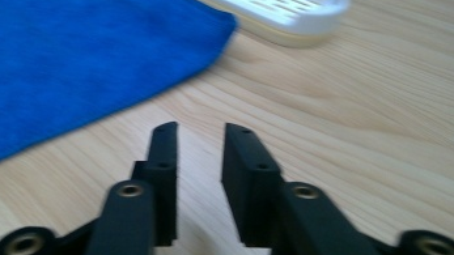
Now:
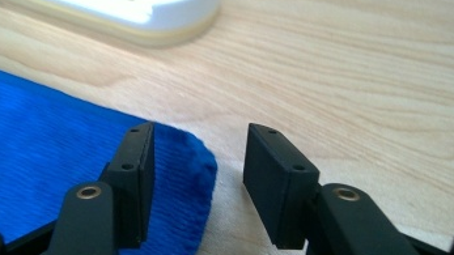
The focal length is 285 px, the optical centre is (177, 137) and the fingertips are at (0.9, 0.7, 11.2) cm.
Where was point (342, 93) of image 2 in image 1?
[429, 103]
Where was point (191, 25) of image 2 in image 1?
[317, 35]
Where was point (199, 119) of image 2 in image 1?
[319, 97]
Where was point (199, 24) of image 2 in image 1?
[322, 36]
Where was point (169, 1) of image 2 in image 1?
[312, 13]
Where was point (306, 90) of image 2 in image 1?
[401, 96]
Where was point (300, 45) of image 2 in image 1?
[395, 66]
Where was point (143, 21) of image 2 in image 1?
[286, 24]
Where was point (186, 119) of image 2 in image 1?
[309, 95]
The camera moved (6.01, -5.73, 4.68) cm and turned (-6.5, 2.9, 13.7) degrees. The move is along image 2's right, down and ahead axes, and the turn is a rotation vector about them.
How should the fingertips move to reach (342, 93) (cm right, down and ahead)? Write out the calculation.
Same point in image 1: (429, 103)
Lens distortion: small
Corrected for the turn = (429, 103) rotated by (6.5, -2.9, -13.7) degrees = (393, 15)
Parallax in y = 15 - 93 = -78 px
Pixels from centre = 15 - 137 = -122 px
Depth = (focal length * move down - pixels from centre * move ahead) / parallax = (285 * (-5.73) - (-122) * 4.68) / (-78) = (-1633.05 - (-570.96)) / (-78) = -1062.09 / (-78) = 13.6 cm
Right of the camera = (x - centre x) * depth / focal length = (342 - 177) * 13.6 / 285 = 7.9 cm
Down from the camera = (y - centre y) * depth / focal length = (93 - 137) * 13.6 / 285 = -2.1 cm
From the fingertips = (right, down, depth) - fingertips = (7.9, -2.1, 13.6) - (0.9, 0.7, 11.2) = (7.0, -2.8, 2.4) cm
Would the fingertips close on that exact spot? no
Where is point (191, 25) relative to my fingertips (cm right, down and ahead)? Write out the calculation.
Same point in image 1: (317, 35)
Lens distortion: small
Corrected for the turn = (317, 35) rotated by (6.5, -2.9, -13.7) degrees = (274, -31)
Parallax in x = 274 - 191 = 83 px
Pixels from centre = 274 - 177 = 97 px
Depth = (focal length * move right - pixels from centre * move ahead) / parallax = (285 * 6.01 - 97 * 4.68) / 83 = (1712.85 - 453.96) / 83 = 1258.89 / 83 = 15.2 cm
Right of the camera = (x - centre x) * depth / focal length = (191 - 177) * 15.2 / 285 = 0.7 cm
Down from the camera = (y - centre y) * depth / focal length = (25 - 137) * 15.2 / 285 = -6.0 cm
From the fingertips = (right, down, depth) - fingertips = (0.7, -6.0, 15.2) - (0.9, 0.7, 11.2) = (-0.2, -6.7, 4.0) cm
Would the fingertips close on that exact spot? no
